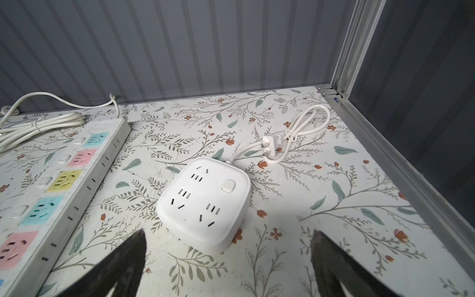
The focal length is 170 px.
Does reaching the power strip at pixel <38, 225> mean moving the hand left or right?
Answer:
left
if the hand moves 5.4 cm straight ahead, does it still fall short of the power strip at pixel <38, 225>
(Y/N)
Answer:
Y
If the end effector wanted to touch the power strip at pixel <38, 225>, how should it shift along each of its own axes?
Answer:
left: 22.4 cm; down: 8.2 cm; forward: 7.7 cm
